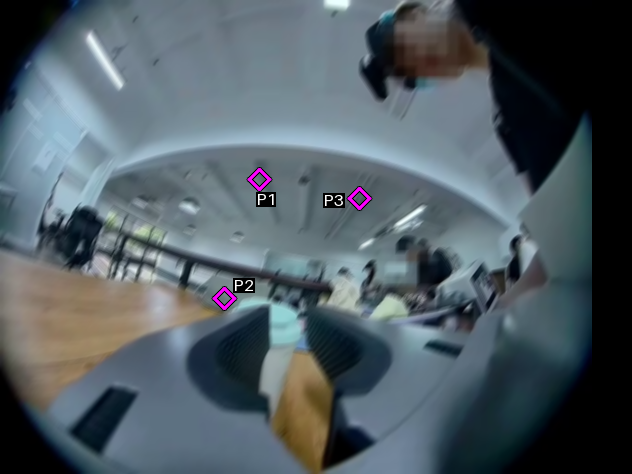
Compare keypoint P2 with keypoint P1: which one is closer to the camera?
keypoint P2
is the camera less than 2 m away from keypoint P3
no
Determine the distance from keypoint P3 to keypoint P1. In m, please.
2.91 m
